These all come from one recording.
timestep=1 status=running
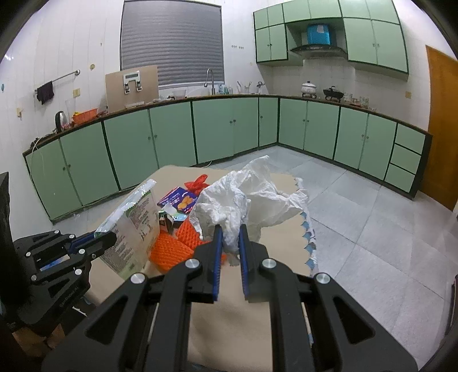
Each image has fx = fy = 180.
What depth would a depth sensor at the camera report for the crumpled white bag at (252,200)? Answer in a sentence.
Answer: The crumpled white bag at (252,200) lies at roughly 0.13m from the camera.
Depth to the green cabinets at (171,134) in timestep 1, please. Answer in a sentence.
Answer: The camera sees the green cabinets at (171,134) in timestep 1 at a depth of 1.54m.
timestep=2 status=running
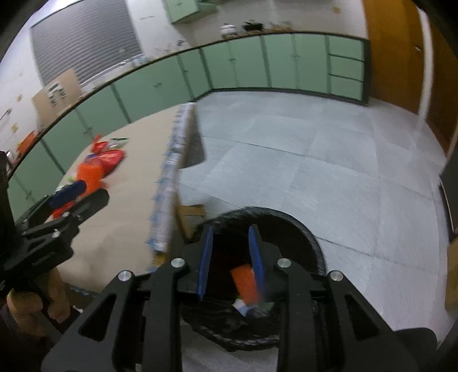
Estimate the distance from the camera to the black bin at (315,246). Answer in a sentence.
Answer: From the viewpoint of this photo, the black bin at (315,246) is 0.33m away.
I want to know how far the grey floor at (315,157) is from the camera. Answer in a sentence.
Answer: The distance from the camera to the grey floor at (315,157) is 0.94m.
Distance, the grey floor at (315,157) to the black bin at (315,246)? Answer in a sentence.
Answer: The real-world distance between the grey floor at (315,157) and the black bin at (315,246) is approximately 0.74m.
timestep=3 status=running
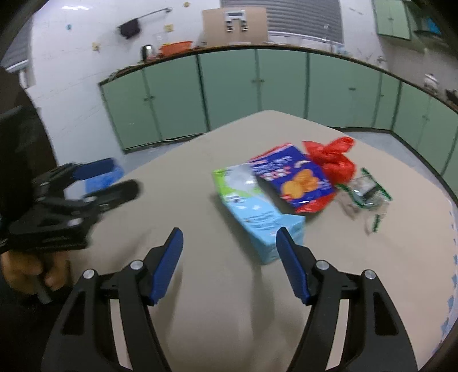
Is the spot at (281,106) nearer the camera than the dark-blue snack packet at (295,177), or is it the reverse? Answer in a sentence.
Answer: Comparing the spot at (281,106) and the dark-blue snack packet at (295,177), the smaller distance from the camera belongs to the dark-blue snack packet at (295,177).
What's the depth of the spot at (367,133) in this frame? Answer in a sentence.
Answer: The estimated depth of the spot at (367,133) from the camera is 1.40m.
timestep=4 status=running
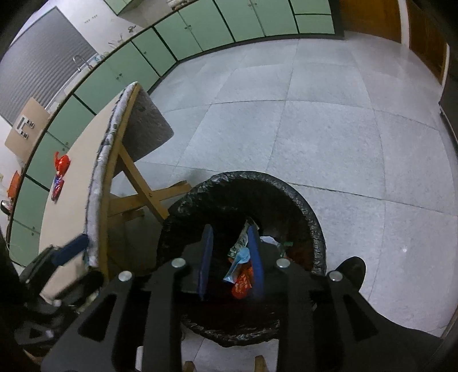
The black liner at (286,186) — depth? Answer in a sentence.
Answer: Along the camera's viewing axis, the black liner at (286,186) is 0.30m out.
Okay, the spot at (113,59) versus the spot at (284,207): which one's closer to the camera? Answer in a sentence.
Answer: For the spot at (113,59) versus the spot at (284,207), closer to the camera is the spot at (284,207).
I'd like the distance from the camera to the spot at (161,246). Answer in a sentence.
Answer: The distance from the camera to the spot at (161,246) is 0.35m.
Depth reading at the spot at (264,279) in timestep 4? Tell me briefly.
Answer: The depth of the spot at (264,279) in timestep 4 is 0.07m.
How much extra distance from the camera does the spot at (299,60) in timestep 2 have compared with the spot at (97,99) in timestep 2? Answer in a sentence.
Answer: The difference in camera distance, the spot at (299,60) in timestep 2 minus the spot at (97,99) in timestep 2, is 0.25m.
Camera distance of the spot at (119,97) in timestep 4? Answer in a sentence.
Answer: The estimated depth of the spot at (119,97) in timestep 4 from the camera is 0.34m.
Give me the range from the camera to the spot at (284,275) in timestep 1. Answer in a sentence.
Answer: The estimated depth of the spot at (284,275) in timestep 1 from the camera is 0.07m.
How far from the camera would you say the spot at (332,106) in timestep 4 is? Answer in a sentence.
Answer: The spot at (332,106) in timestep 4 lies at roughly 0.68m from the camera.
